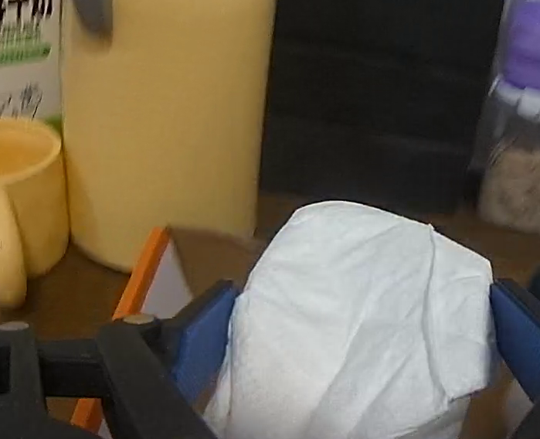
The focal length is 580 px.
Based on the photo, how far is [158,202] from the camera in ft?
1.154

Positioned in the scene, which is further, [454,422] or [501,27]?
[501,27]

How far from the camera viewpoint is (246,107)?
1.165ft

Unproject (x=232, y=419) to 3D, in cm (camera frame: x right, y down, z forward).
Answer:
(-0.9, 4.2, 11.8)

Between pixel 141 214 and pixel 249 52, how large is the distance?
0.392 ft

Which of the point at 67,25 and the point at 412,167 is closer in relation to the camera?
the point at 67,25

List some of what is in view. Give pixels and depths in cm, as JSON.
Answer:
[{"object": "black paper bag", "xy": [393, 4], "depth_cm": 40.8}, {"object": "yellow thermos jug", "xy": [168, 19], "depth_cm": 29.5}, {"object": "white tissue pack", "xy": [361, 328], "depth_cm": 12.2}, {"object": "orange cardboard box", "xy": [145, 259], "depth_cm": 27.1}, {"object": "milk carton", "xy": [14, 4], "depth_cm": 38.6}]

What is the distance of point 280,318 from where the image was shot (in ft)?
0.408

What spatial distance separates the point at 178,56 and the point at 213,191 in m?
0.093

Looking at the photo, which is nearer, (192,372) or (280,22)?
(192,372)

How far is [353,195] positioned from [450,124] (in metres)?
0.102

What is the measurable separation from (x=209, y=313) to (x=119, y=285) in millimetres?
258

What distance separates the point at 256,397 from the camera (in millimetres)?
117

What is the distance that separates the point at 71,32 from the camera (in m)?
0.313

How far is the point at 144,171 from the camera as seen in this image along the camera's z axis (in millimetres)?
341

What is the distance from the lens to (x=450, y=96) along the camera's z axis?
432mm

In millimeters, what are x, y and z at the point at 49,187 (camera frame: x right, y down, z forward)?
(-138, -17, 342)

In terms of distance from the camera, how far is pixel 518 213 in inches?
17.94
